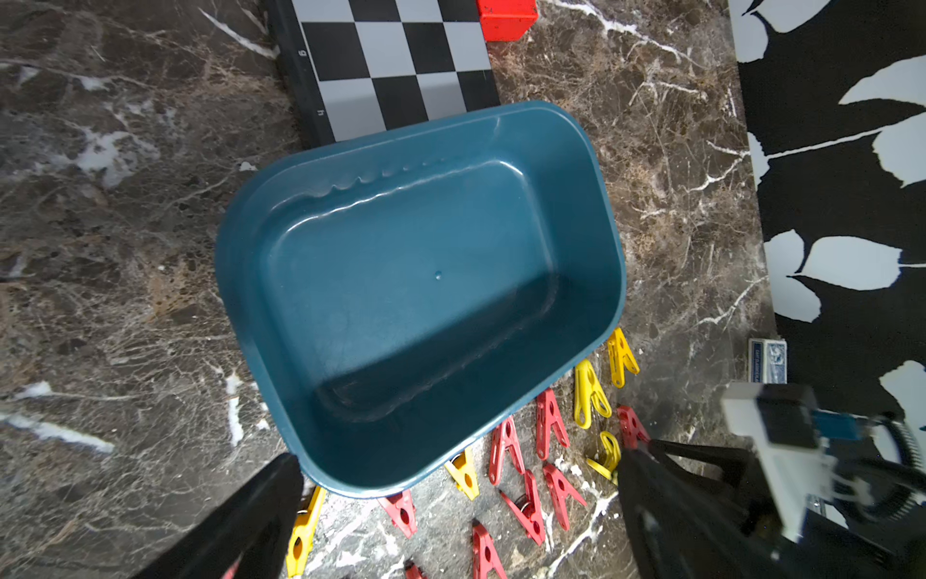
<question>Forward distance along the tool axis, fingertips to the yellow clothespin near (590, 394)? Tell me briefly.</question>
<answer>0.160 m along the approach axis.</answer>
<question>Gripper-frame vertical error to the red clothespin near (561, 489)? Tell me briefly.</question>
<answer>The gripper should go 0.196 m down.</answer>
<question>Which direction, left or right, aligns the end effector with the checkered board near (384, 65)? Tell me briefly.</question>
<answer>For the checkered board, it's left.</answer>
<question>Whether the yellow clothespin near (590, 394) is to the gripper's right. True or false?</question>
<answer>True</answer>
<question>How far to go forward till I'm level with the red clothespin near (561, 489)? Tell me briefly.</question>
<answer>That'd be 0.116 m.</answer>
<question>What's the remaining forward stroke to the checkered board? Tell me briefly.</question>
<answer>0.181 m.</answer>
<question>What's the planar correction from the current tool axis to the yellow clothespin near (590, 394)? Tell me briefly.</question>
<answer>Move 0.125 m right and 0.134 m down.</answer>
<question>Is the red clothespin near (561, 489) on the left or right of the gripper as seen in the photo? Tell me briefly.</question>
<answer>The answer is right.</answer>
